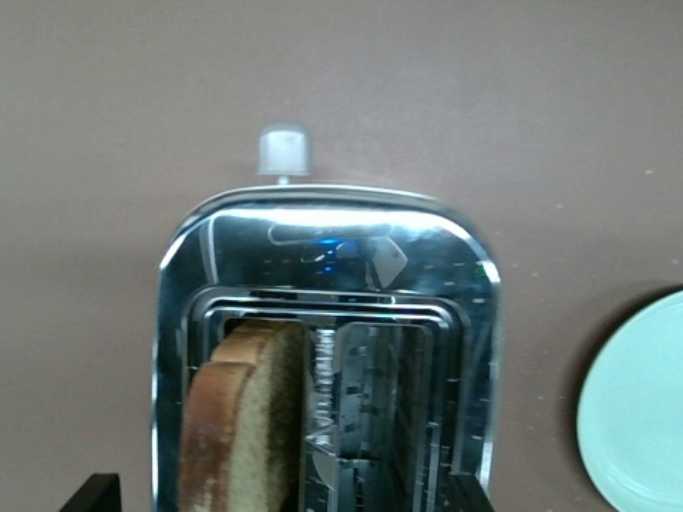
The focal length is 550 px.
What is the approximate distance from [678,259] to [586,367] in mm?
104

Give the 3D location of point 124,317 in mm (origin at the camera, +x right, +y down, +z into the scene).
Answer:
(-166, 47, 413)

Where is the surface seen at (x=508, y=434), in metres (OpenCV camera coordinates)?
(0.130, 0.140, 0.430)

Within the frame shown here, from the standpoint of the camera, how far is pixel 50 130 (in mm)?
396

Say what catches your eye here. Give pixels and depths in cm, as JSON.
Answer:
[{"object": "toaster", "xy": [329, 400], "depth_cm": 23.5}, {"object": "slice", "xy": [242, 457], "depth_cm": 20.4}]

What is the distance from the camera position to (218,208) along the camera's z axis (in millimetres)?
226

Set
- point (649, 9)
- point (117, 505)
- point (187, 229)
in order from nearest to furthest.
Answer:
point (117, 505)
point (187, 229)
point (649, 9)

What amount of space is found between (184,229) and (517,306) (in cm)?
27.9

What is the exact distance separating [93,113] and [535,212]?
33.1cm

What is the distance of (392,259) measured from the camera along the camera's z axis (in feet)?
0.74

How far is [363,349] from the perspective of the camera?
25.2cm

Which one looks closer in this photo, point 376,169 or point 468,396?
point 468,396

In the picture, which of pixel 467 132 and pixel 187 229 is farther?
pixel 467 132

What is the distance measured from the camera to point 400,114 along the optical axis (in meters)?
0.40

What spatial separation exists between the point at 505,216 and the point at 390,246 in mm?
212

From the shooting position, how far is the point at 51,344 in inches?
16.33

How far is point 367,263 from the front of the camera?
22.5cm

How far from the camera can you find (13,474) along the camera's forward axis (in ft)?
1.40
